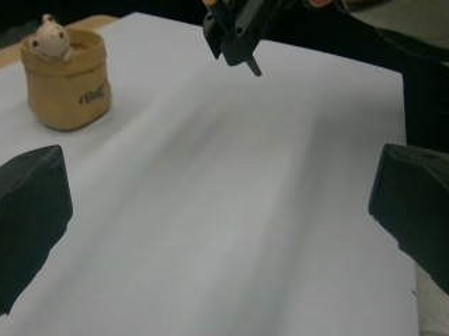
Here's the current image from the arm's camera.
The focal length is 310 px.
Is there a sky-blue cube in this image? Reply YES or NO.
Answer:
NO
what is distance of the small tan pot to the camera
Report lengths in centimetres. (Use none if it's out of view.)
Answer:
28.1 centimetres
